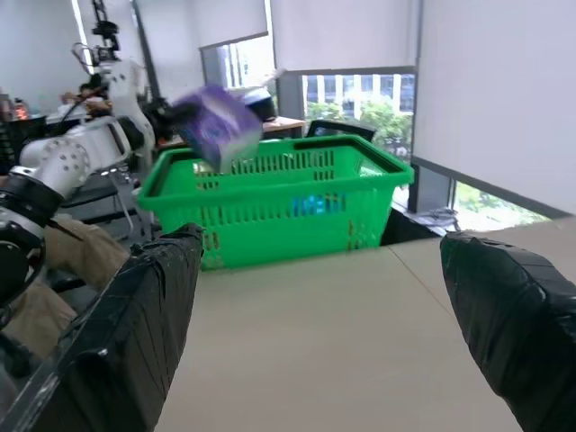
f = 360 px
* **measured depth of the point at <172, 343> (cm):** 8
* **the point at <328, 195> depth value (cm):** 50
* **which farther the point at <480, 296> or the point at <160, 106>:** point at <160, 106>
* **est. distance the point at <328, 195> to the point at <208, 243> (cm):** 18
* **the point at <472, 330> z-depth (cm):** 8
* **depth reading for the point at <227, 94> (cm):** 51
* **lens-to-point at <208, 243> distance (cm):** 50
